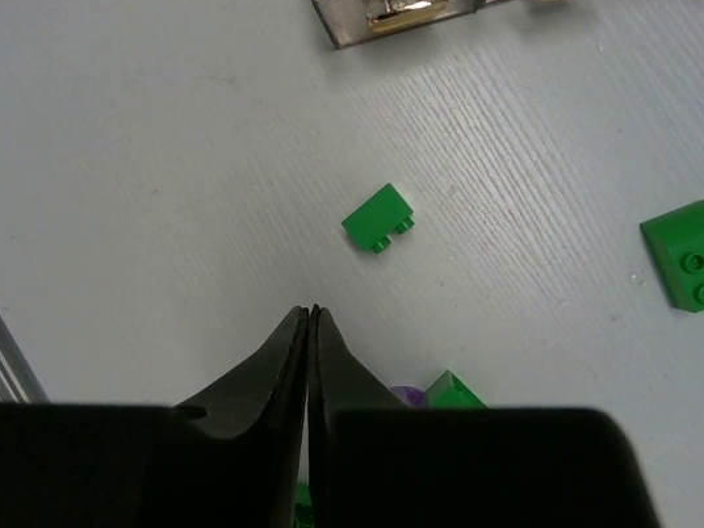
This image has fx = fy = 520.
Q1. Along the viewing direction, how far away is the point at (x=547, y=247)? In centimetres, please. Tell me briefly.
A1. 27.6 cm.

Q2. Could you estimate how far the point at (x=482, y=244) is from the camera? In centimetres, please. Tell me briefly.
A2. Its depth is about 28.0 cm.

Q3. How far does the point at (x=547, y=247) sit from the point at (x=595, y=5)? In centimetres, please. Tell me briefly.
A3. ~12.7 cm

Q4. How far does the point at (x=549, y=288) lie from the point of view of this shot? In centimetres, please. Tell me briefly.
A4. 27.7 cm, roughly.

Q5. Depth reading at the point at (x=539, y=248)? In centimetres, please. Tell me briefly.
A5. Maybe 27.7 cm.

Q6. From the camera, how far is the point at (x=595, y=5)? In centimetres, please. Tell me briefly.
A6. Approximately 26.7 cm.

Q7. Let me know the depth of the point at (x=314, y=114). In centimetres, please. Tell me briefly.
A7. It's 28.8 cm away.

